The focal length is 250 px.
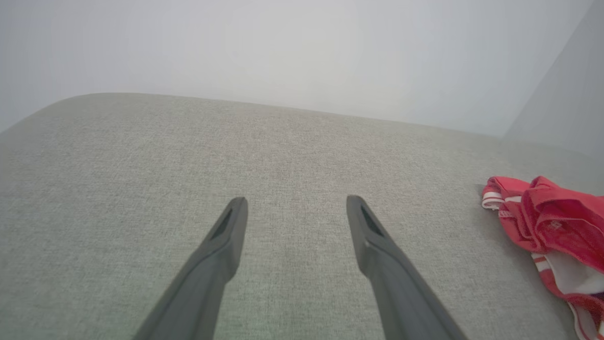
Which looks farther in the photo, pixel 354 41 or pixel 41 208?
pixel 354 41

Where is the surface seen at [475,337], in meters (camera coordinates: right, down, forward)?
(0.119, 0.115, 0.160)

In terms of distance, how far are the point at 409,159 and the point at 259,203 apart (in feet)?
0.67

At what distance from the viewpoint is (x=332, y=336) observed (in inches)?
5.88

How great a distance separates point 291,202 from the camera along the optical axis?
228mm

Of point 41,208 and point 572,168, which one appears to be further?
point 572,168

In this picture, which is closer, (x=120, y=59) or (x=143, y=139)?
(x=143, y=139)

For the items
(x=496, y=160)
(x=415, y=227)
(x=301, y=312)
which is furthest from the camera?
(x=496, y=160)

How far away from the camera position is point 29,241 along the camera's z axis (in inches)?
6.59

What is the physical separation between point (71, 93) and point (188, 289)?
0.76 meters

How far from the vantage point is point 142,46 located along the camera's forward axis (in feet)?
1.74

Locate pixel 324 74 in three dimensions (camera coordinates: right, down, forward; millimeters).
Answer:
(54, -223, 586)

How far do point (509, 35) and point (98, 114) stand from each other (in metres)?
0.81

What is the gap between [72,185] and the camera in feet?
0.70

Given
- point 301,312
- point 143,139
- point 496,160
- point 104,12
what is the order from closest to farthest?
1. point 301,312
2. point 143,139
3. point 496,160
4. point 104,12

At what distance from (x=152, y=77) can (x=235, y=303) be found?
59.0 centimetres

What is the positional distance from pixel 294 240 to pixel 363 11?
515 millimetres

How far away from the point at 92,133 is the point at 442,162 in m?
0.43

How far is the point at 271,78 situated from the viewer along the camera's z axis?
23.05 inches

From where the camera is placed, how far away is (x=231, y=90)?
1.959 feet

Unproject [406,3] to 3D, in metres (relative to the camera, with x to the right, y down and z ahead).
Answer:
(0.215, -0.341, 0.509)

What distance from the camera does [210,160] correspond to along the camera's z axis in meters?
0.26

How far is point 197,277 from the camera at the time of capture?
0.07 m
